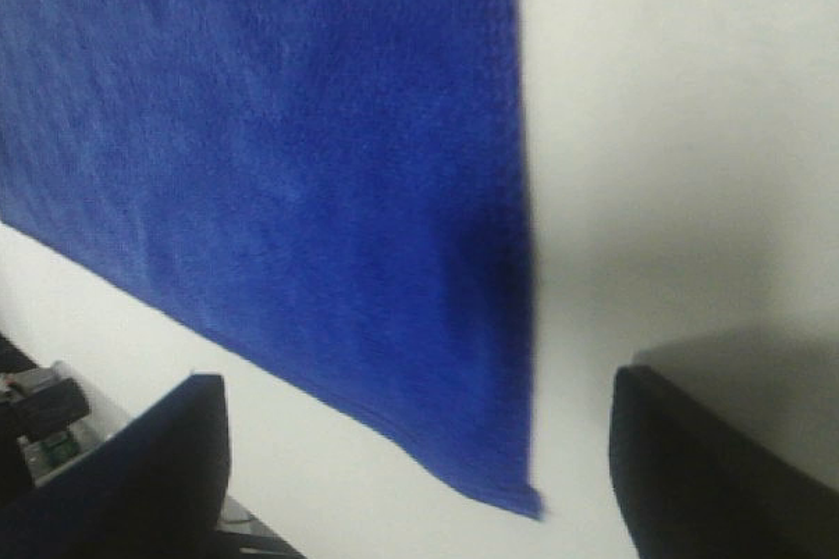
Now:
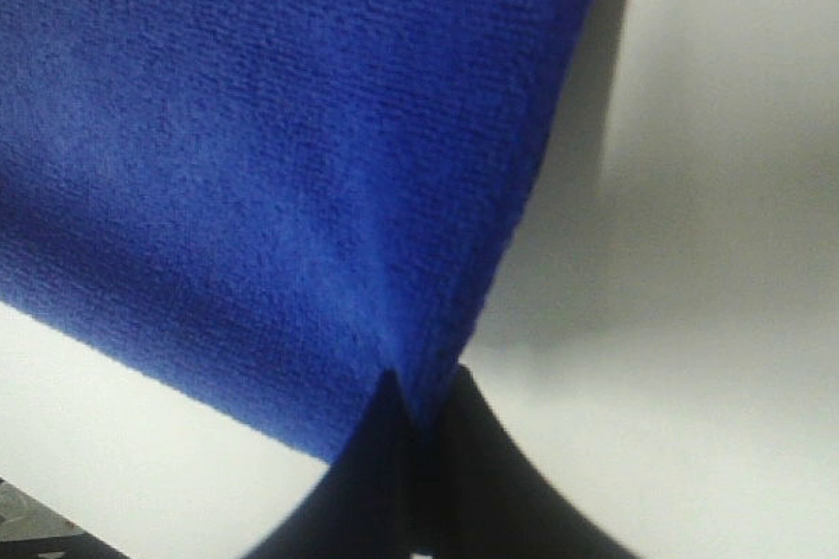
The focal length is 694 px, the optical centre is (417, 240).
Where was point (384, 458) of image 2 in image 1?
on the gripper
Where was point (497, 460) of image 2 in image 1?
on the gripper
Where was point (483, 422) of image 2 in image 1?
on the gripper
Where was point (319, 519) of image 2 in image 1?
on the gripper
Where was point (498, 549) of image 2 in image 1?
on the gripper
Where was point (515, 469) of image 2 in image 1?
on the gripper
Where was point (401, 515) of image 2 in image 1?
on the gripper
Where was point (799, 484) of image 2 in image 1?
out of view
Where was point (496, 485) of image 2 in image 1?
on the gripper
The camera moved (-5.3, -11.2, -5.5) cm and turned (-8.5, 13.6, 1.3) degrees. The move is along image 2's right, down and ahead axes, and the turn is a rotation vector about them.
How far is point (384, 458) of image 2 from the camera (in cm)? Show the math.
In image 1: it moves with the camera, so can't triangulate
Depth ≈ 8.7 cm
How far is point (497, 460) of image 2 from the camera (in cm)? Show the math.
In image 1: it moves with the camera, so can't triangulate
Depth ≈ 8.7 cm
